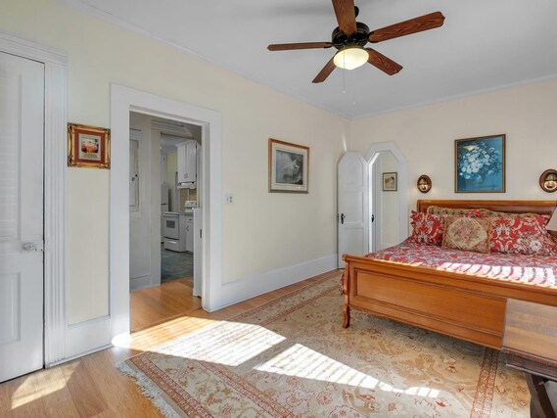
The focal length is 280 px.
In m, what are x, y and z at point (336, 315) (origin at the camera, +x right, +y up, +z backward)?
(0.62, -1.14, -2.95)

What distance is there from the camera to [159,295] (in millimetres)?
3790

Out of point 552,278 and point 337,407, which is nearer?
point 337,407

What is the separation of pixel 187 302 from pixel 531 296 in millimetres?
3306

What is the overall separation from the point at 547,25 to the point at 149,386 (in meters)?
4.26

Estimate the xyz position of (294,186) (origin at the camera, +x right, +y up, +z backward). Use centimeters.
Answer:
(24, 33, -414)

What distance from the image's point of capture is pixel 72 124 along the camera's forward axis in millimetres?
2248

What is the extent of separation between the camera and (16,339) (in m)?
2.04

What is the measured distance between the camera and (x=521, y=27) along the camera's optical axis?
2.37 metres

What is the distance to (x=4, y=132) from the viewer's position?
199 cm

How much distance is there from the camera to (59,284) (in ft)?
7.21

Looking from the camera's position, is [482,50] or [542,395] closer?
[542,395]

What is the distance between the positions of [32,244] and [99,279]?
1.74ft

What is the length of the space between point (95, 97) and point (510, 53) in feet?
13.1

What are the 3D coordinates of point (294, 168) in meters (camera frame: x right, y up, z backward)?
(0.24, 0.59, -4.13)

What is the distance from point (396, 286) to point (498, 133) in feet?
9.45

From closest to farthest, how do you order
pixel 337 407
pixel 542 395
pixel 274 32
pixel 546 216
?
pixel 542 395 < pixel 337 407 < pixel 274 32 < pixel 546 216

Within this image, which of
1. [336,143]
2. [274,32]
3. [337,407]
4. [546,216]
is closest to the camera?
[337,407]

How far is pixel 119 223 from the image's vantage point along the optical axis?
251 cm

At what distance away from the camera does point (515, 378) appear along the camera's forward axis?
6.11 ft

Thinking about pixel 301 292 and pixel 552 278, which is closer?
pixel 552 278

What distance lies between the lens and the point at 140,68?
2619 mm

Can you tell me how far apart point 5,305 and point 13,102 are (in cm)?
140
